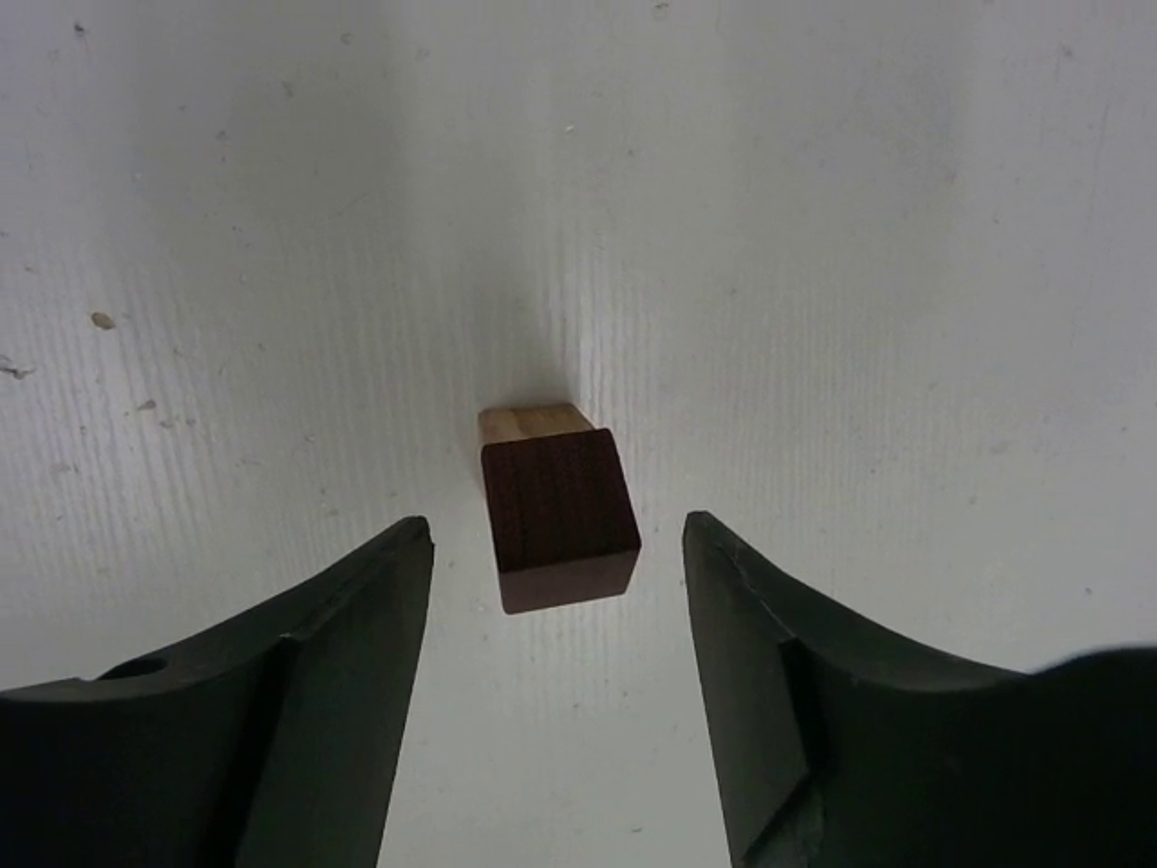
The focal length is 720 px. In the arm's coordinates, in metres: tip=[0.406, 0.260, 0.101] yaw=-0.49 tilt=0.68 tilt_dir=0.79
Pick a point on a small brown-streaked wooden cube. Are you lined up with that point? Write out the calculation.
Small brown-streaked wooden cube: at (564, 528)
Going straight down, the gripper lands at: (549, 518)
Error right in the picture ≈ 0.004 m
Error up in the picture ≈ -0.003 m
Picture right, in the arm's axes = (cos(yaw), sin(yaw)) = (cos(-0.49), sin(-0.49)) = (0.882, -0.471)
Picture up, in the arm's axes = (-sin(yaw), cos(yaw)) = (0.471, 0.882)
Move = error right · picture right + error up · picture up = 0.004 · (0.882, -0.471) + (-0.003) · (0.471, 0.882) = (0.002, -0.005) m
New position = tip + move = (0.406, 0.260) + (0.002, -0.005) = (0.408, 0.255) m
Distance to move = √(0.002² + (-0.005)²) = 0.005 m
Lined up (within 0.02 m)? 0.005 < 0.02, so yes
